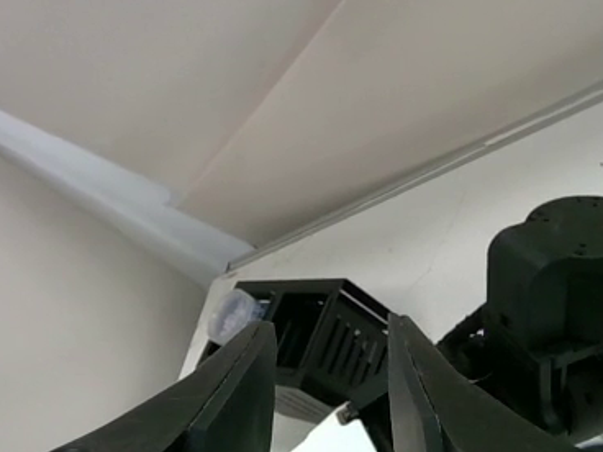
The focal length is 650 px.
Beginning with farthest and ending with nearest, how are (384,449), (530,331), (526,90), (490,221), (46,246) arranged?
(46,246), (526,90), (490,221), (384,449), (530,331)

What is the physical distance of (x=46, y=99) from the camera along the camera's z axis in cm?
92.3

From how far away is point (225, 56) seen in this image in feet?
2.572

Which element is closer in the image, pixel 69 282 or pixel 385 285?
pixel 385 285

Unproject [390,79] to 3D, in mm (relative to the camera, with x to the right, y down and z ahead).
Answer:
(103, -168, 744)

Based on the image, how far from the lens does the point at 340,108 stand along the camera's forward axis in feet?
2.625

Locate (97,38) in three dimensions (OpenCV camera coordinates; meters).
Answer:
(-0.243, -0.225, 0.804)

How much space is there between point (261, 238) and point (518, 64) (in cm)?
54.1

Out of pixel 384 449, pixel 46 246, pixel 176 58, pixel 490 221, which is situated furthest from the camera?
pixel 46 246

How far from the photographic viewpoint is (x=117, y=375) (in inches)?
39.92

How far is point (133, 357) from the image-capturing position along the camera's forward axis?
104.7 cm

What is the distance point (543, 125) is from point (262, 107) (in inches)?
13.43

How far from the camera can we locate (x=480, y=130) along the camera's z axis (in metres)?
0.784

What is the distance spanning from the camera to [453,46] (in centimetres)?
69.0

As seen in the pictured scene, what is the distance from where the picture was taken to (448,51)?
2.282 feet

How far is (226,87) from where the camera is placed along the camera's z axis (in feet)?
2.710

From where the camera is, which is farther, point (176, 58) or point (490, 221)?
point (176, 58)

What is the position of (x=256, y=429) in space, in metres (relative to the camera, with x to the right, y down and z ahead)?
(-0.008, 0.037, 0.116)

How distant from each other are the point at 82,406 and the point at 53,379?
0.191 feet

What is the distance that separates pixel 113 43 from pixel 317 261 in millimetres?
373

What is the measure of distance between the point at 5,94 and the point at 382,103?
0.529 m

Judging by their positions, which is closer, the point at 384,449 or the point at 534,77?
the point at 384,449

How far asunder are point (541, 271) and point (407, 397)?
171 mm
